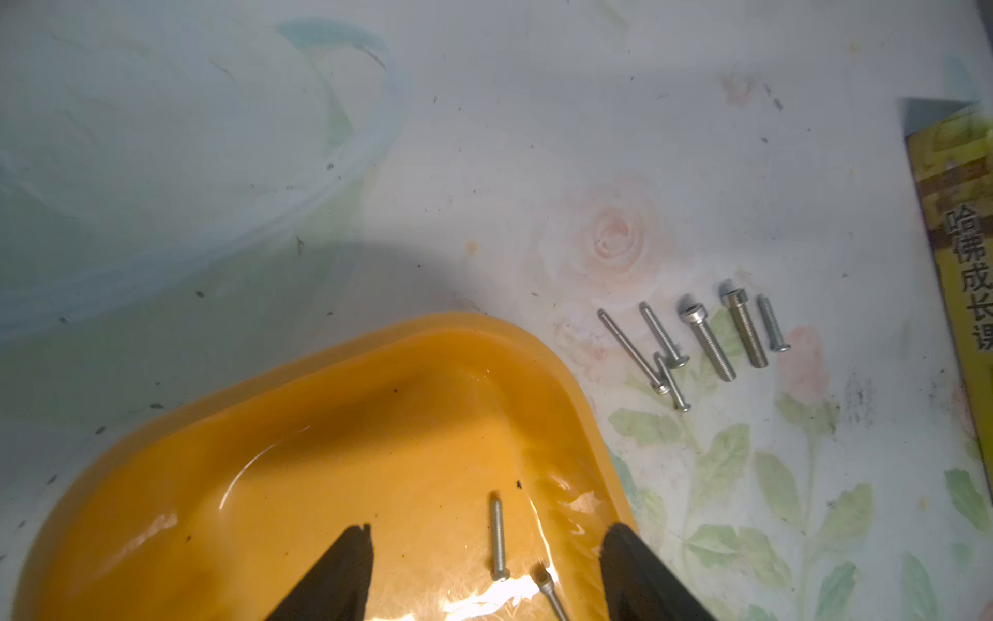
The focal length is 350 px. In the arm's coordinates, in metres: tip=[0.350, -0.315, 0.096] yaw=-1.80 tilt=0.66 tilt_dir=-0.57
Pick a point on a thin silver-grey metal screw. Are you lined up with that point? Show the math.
Thin silver-grey metal screw: pixel (694, 313)
Where the gripper would land if lowered vertically: (445, 467)
Error right in the image: about 0.151 m
Error up in the image: about 0.076 m
Image right, in the arm's axes = (cos(yaw), sin(yaw)) = (cos(-1.80), sin(-1.80)) = (-0.227, -0.974)
Image up, in the arm's axes = (-sin(yaw), cos(yaw)) = (0.974, -0.227)
Move = error right * image right + error up * image up = 0.151 * (-0.227, -0.974) + 0.076 * (0.974, -0.227) = (0.040, -0.164) m
Target = tip + move = (0.350, -0.315) + (0.040, -0.164) = (0.390, -0.479) m
Length of the move = sqrt(0.040^2 + (-0.164)^2) = 0.169 m
Lined up (within 0.02 m)? 0.169 >= 0.02, so no
